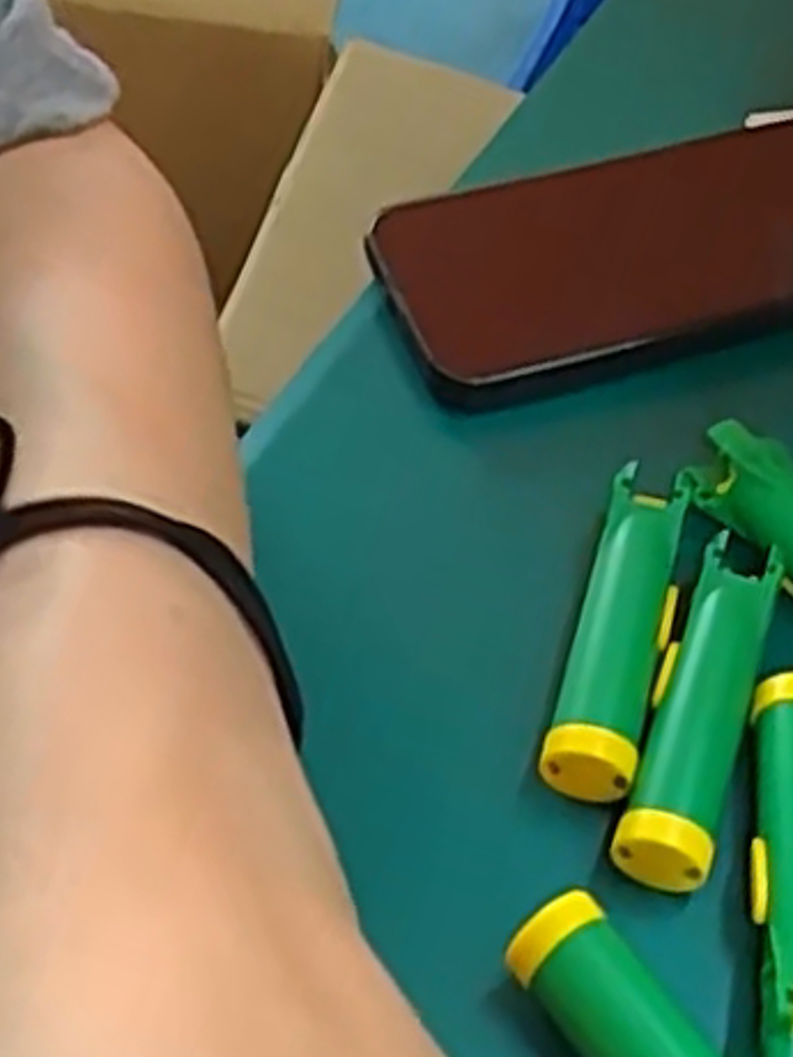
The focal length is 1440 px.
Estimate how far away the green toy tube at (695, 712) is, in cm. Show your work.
Endpoints: (771, 555), (663, 894)
Actual size ≈ 7.5 cm
Size in the image = √((771 - 663)² + (894 - 555)²) = 356 px
Distance = focal length × actual size / size in the image = 1440 × 7.5 / 356 = 30.3 cm
